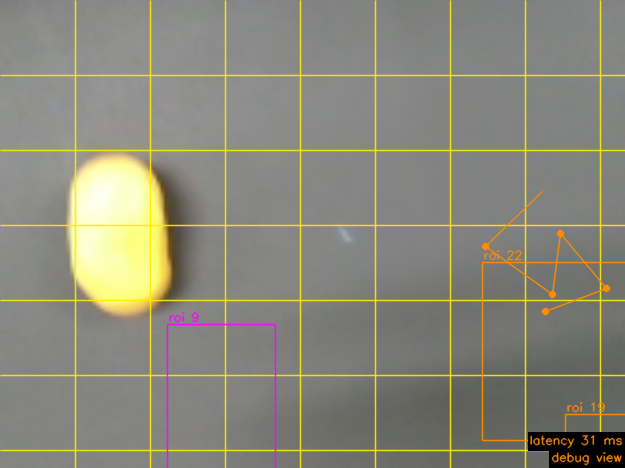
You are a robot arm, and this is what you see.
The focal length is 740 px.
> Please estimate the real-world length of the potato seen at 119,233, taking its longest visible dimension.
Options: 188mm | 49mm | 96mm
96mm
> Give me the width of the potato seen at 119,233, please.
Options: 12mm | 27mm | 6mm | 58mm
58mm
